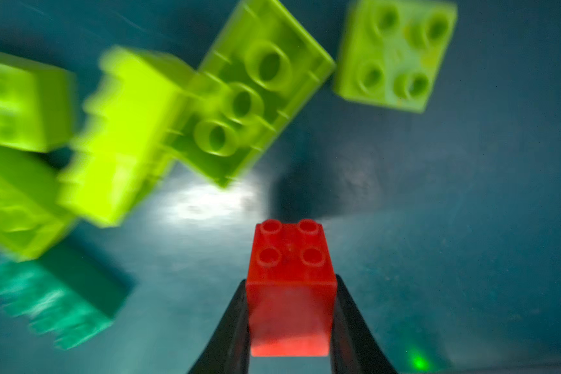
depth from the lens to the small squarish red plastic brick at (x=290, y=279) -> Estimated at 0.07 m.
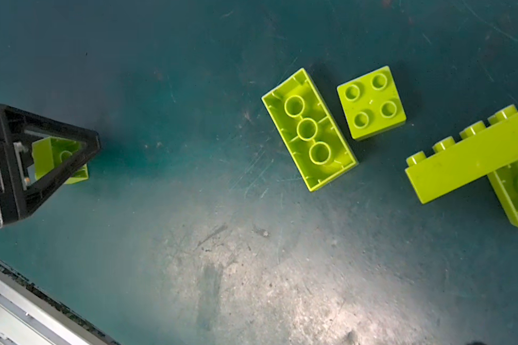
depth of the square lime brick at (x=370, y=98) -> Estimated at 0.21 m.
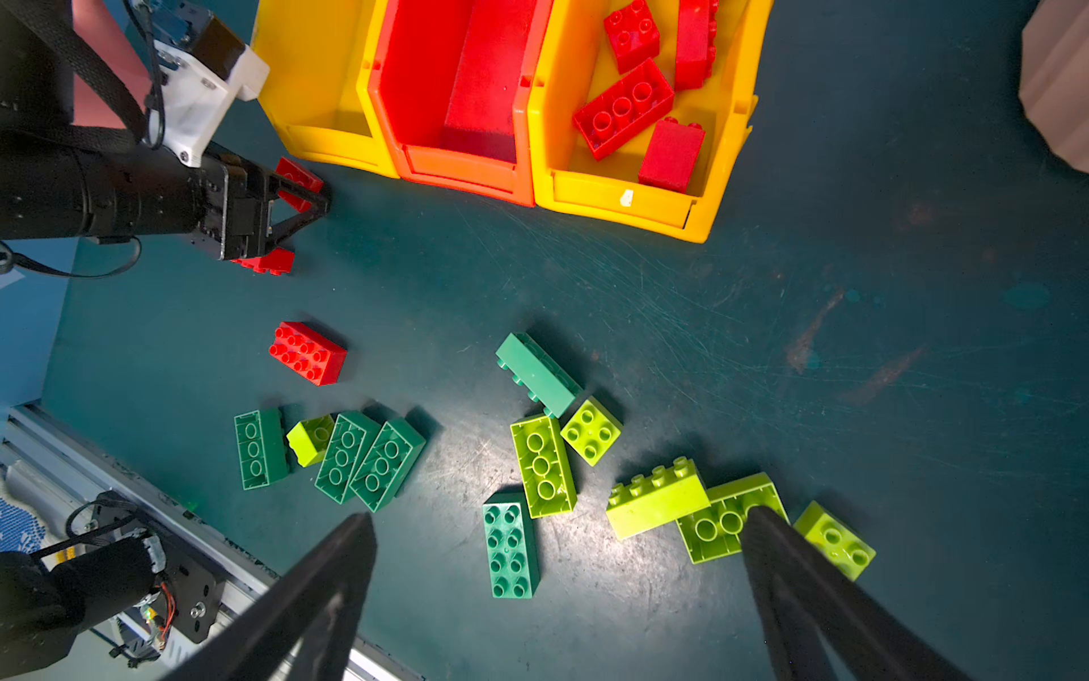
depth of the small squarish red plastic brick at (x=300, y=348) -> Estimated at 0.34 m.
